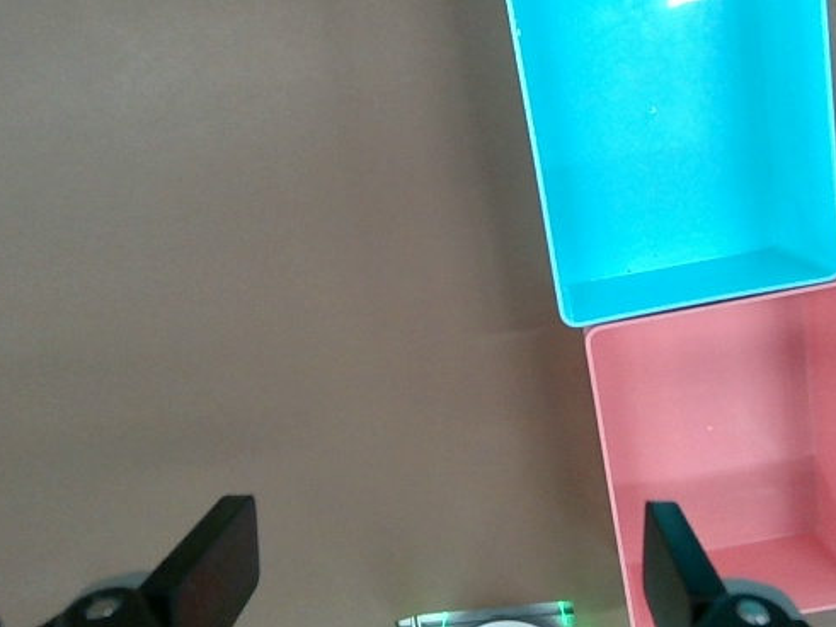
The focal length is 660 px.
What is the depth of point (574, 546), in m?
0.711
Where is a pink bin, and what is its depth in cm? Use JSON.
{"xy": [736, 408], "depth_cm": 68.1}
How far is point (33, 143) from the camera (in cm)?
60.7
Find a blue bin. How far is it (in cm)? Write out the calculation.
Position in the image: (668, 7)
Edge pixels: (528, 122), (829, 71)
Span in the image = √((829 − 528)² + (122 − 71)²) = 305 px
Real span ≈ 25.3 cm
Distance from the camera = focal length × real span / span in the image = 660 × 25.3 / 305 = 54.7 cm
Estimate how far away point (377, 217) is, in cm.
63.0
